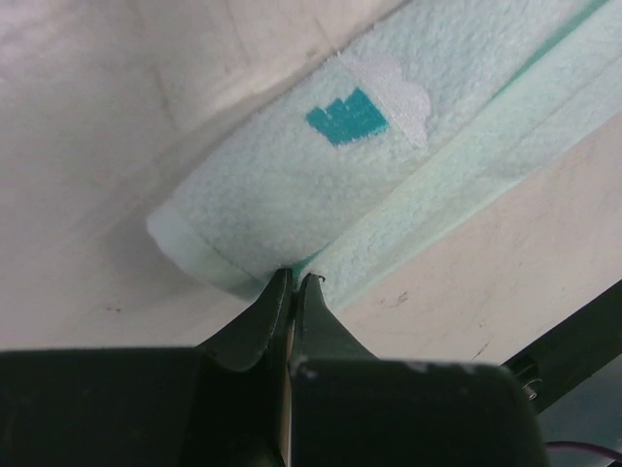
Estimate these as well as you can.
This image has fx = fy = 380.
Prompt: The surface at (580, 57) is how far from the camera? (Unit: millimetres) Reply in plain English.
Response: The z-distance from the camera to the surface at (580, 57) is 156 mm.

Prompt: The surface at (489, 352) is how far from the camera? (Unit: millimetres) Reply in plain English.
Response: The z-distance from the camera to the surface at (489, 352) is 271 mm.

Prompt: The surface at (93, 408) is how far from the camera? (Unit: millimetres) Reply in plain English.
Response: The z-distance from the camera to the surface at (93, 408) is 31 mm.

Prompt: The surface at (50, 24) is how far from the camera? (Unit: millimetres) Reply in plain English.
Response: The z-distance from the camera to the surface at (50, 24) is 94 mm.

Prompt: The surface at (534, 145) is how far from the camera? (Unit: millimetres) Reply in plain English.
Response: The z-distance from the camera to the surface at (534, 145) is 171 mm.

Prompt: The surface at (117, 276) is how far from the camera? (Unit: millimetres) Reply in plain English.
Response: The z-distance from the camera to the surface at (117, 276) is 134 mm.

